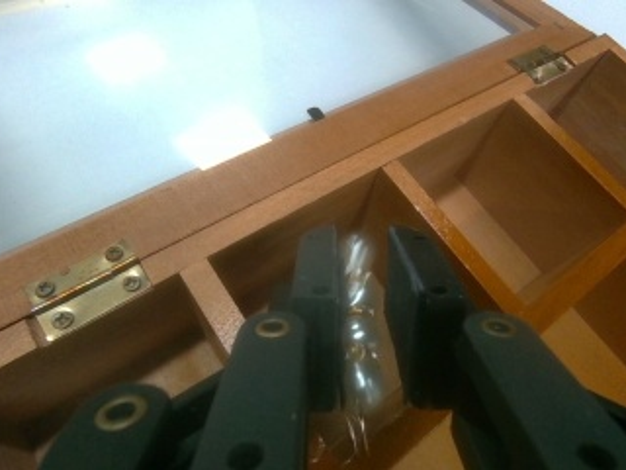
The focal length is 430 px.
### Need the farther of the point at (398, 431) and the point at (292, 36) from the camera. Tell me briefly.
The point at (292, 36) is the more distant one.

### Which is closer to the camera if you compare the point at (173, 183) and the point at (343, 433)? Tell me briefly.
The point at (343, 433) is in front.

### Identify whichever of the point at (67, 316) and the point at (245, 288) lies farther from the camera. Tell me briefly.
The point at (245, 288) is the more distant one.

